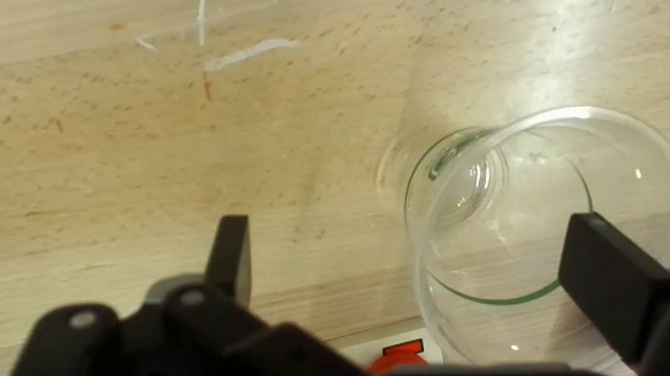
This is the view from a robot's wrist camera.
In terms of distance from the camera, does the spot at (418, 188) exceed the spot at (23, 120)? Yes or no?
yes
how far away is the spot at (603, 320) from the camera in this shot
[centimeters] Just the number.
14.0
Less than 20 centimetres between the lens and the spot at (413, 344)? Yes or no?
no
